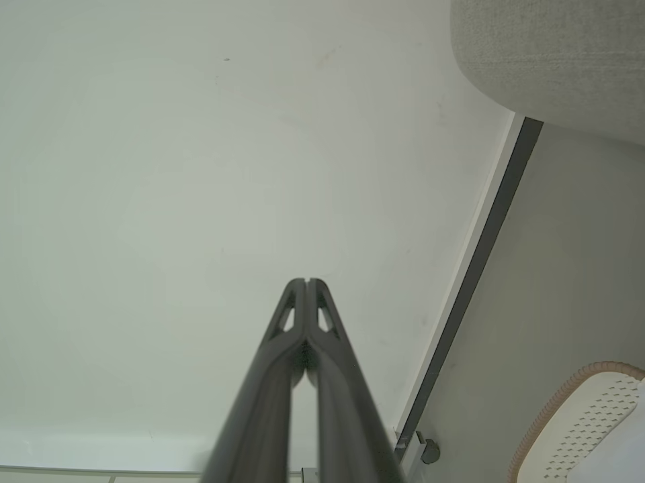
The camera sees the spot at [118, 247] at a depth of 67.5 cm.
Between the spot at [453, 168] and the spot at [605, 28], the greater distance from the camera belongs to the spot at [453, 168].
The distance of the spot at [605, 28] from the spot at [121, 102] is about 63.9 cm.
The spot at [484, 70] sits 32.2 cm from the camera.
